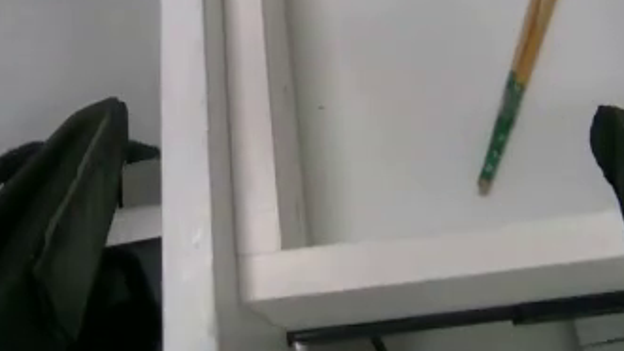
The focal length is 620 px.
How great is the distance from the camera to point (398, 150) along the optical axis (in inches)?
14.96

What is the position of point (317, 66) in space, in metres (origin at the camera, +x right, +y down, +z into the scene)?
(0.004, -0.074, 0.413)

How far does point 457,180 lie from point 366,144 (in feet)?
0.195

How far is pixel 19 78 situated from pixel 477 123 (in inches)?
29.35

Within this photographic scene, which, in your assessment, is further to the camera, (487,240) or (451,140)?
(451,140)

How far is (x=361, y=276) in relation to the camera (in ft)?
0.825

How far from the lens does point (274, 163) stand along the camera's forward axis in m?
0.274

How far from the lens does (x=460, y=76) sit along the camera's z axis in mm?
393

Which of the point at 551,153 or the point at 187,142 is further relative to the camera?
the point at 551,153

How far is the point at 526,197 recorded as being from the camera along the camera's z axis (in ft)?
1.179

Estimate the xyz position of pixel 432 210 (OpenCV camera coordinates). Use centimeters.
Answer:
(7.1, 2.0, 36.3)

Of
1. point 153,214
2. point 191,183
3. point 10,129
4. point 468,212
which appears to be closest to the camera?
point 191,183

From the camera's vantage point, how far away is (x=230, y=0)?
0.975ft

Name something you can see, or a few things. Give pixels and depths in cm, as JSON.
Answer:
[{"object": "chopsticks", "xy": [528, 44], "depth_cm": 39.6}, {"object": "drawer", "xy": [198, 82], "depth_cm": 24.3}]

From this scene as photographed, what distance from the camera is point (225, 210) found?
0.248 m

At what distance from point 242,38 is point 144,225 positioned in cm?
31.2

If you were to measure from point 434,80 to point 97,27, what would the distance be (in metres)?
0.661

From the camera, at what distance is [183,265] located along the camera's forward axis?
8.81 inches
